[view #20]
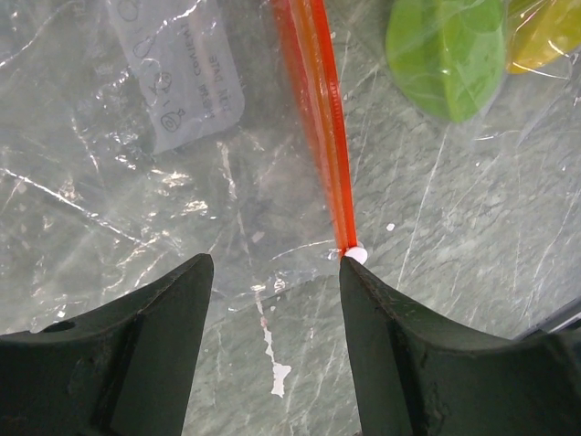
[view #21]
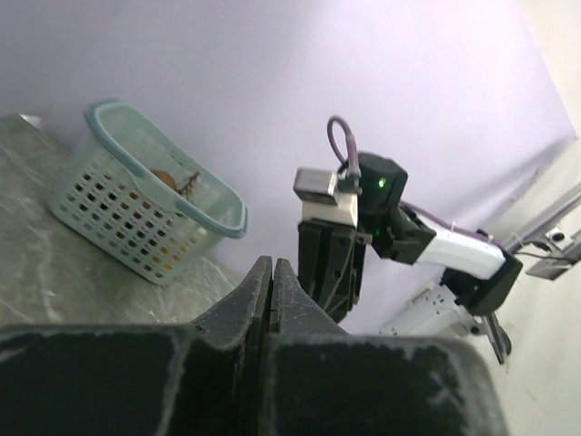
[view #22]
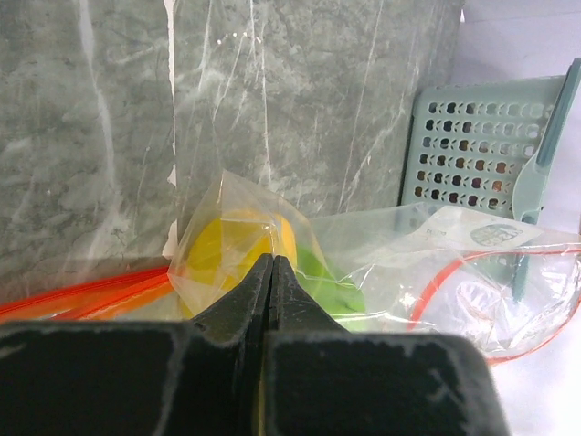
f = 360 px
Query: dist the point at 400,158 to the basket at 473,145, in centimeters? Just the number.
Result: 8.9
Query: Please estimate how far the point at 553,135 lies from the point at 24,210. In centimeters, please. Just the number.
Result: 46.1
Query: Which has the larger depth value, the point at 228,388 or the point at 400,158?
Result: point at 400,158
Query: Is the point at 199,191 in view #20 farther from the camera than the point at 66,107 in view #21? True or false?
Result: False.
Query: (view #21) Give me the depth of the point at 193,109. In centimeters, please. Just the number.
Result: 74.3
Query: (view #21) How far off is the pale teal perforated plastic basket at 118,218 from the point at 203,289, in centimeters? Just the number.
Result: 23.7
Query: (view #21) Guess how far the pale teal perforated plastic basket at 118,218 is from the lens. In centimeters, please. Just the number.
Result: 53.8
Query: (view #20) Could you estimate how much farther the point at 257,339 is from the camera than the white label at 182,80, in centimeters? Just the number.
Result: 8.1
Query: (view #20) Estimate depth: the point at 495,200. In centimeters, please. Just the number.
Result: 33.2
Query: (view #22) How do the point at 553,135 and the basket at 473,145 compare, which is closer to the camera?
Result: point at 553,135
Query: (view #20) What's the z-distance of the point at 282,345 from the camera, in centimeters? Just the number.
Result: 27.8
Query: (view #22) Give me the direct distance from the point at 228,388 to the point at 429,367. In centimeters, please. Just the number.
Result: 3.3
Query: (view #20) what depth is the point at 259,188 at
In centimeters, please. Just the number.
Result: 22.4
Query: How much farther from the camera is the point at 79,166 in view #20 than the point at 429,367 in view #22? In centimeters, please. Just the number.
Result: 14.5
